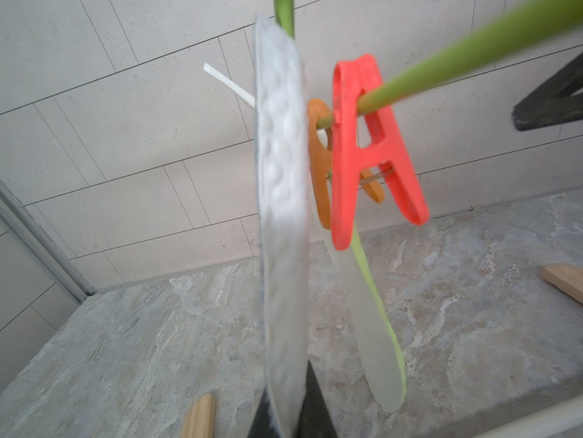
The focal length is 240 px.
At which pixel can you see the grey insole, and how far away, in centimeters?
(285, 190), 6.1 centimeters

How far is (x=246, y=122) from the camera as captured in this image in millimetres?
388

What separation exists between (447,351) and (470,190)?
0.974 feet

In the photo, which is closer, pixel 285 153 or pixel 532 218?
pixel 285 153

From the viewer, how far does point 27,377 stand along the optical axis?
1.203ft

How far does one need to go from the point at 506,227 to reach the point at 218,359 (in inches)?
17.32

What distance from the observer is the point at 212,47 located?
1.138ft

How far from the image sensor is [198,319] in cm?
37.0

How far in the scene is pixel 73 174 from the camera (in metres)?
0.436

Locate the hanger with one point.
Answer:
(445, 72)

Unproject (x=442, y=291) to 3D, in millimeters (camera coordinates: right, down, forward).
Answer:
(186, 84, 295)

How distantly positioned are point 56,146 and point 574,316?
723 mm

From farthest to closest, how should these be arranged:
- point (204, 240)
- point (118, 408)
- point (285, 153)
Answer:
1. point (204, 240)
2. point (118, 408)
3. point (285, 153)

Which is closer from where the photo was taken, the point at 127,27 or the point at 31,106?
the point at 127,27

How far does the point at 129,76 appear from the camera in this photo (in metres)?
0.366

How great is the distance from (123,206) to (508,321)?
59.2cm

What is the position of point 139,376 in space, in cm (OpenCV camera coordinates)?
(-20.0, 19.4, 31.5)

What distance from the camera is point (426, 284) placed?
0.311 metres

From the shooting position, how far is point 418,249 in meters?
0.366
